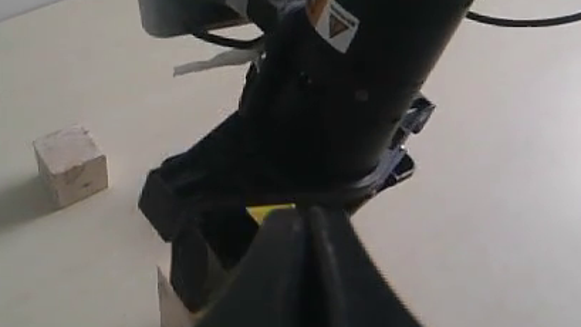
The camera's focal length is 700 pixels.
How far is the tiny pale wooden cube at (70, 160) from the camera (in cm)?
52.5
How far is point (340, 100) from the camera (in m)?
0.292
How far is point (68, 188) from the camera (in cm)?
51.6
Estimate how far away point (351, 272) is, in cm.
9.3
